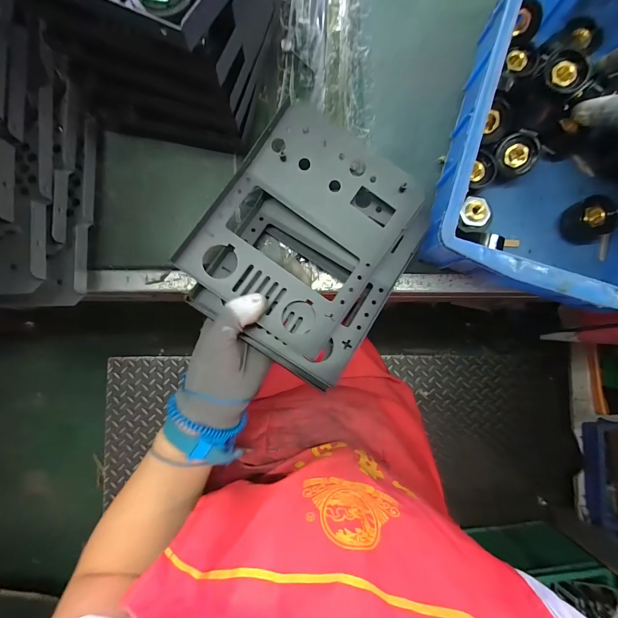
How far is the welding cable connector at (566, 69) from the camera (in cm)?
27.1
